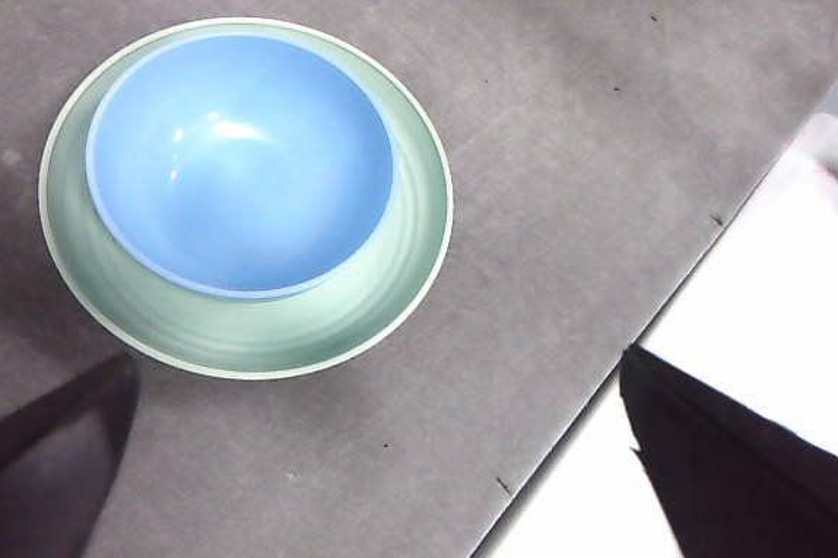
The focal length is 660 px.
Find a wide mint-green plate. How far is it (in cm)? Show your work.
Position in the image: (304, 332)
Opposite edges: (40, 197), (451, 197)
Size in pixels = 451 − 40 = 411 px
Actual size ≈ 19.4 cm
Depth = focal length × actual size / size in pixels = 660 × 19.4 / 411 = 31.2 cm
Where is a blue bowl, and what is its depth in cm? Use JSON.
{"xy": [240, 155], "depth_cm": 35.3}
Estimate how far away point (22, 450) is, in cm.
8.8
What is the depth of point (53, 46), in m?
0.37
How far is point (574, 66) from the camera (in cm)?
44.5
